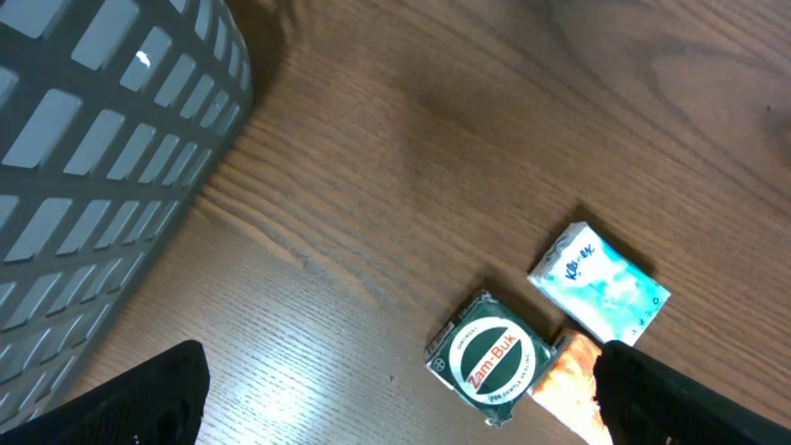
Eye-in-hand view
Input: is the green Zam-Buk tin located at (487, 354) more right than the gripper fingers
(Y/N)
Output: Y
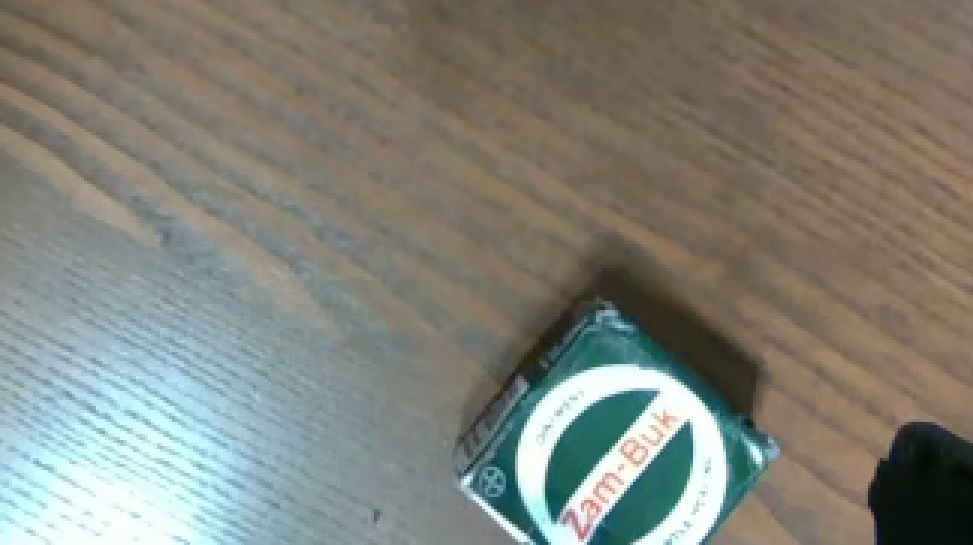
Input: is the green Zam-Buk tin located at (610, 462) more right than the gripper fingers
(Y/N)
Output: Y
